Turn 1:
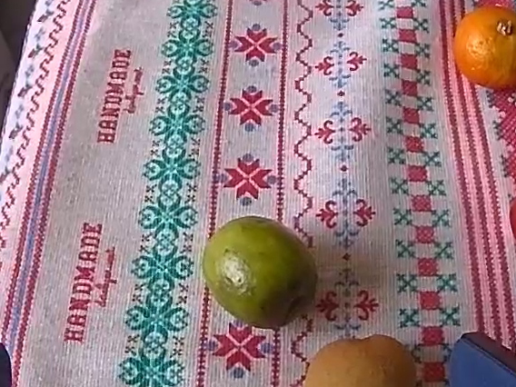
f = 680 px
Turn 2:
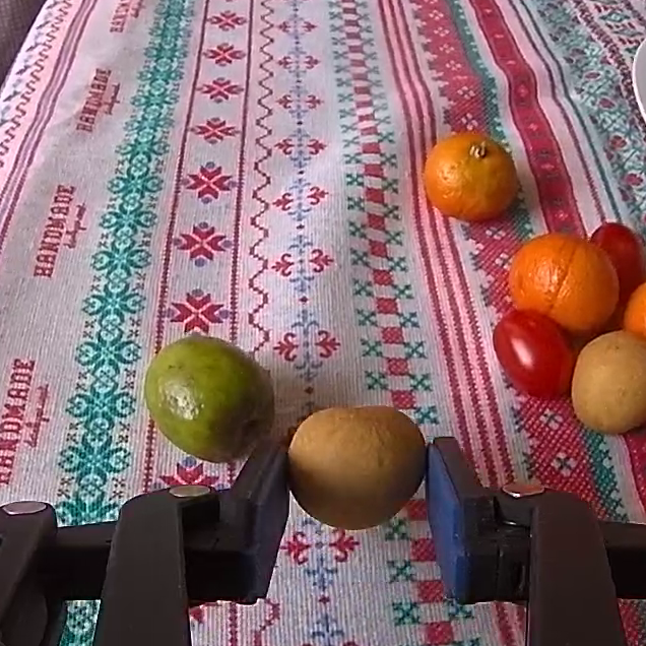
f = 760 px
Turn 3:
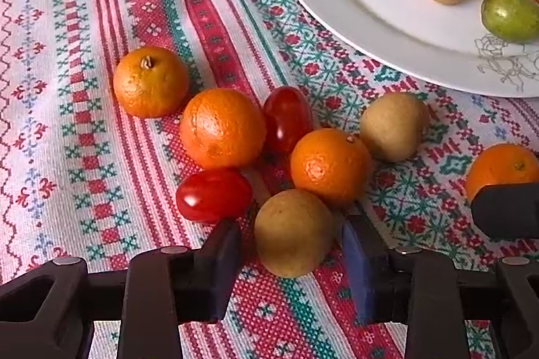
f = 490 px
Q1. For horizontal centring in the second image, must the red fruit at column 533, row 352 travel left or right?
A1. Left

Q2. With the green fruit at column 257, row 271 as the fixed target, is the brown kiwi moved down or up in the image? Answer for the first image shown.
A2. Up

